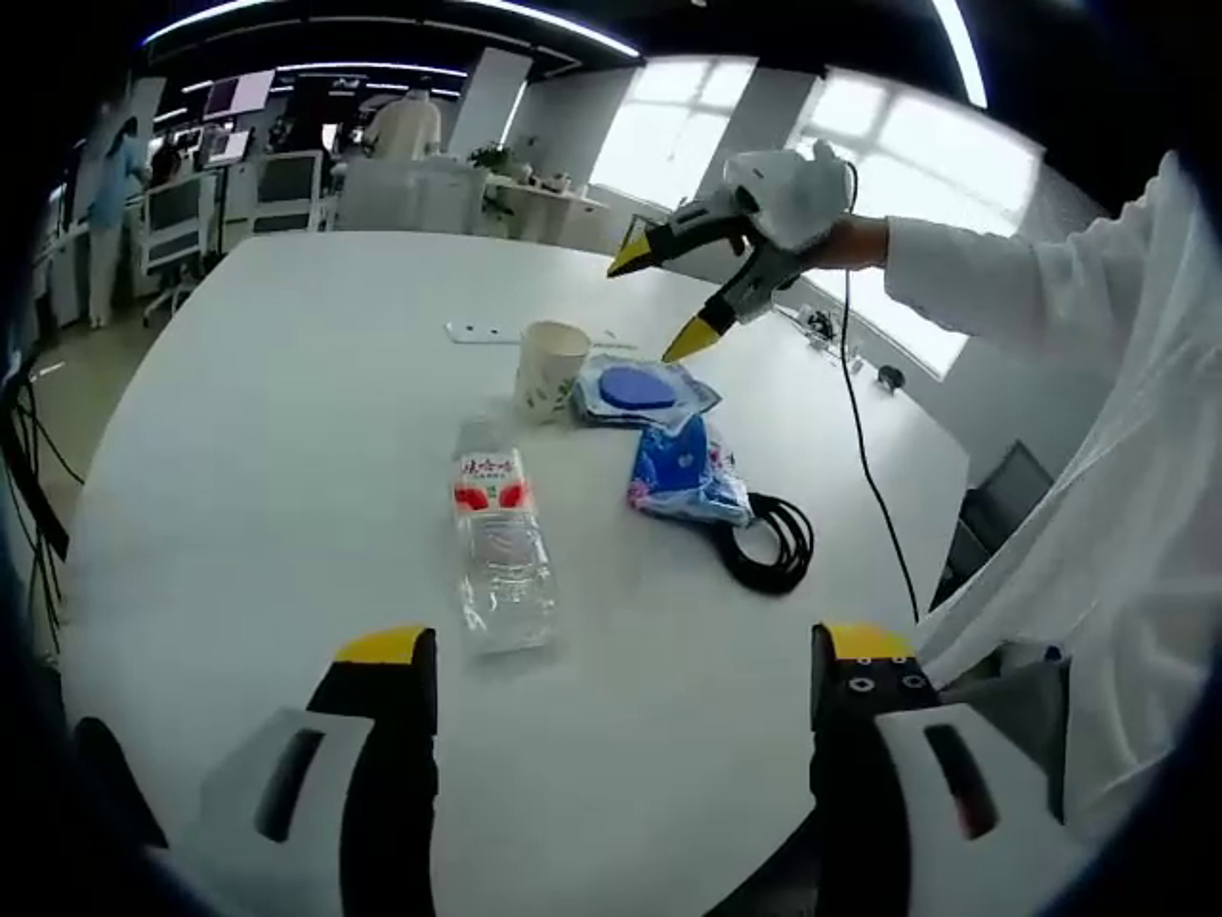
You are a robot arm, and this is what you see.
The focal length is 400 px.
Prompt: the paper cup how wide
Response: Around 5.1 cm across.

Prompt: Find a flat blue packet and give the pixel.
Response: [642, 390]

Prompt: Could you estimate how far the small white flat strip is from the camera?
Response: Close to 48.1 cm.

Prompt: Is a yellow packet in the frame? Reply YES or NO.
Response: NO

